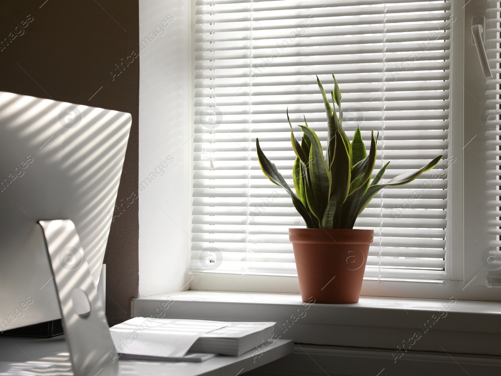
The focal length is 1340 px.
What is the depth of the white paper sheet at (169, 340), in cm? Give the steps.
Endpoints: (109, 330), (230, 323)
Real size ≈ 23.0 cm
Size in the image = √((230 − 109)² + (330 − 323)²) = 121 px
Distance from the camera = focal length × real size / size in the image = 1340 × 23.0 / 121 = 254.7 cm
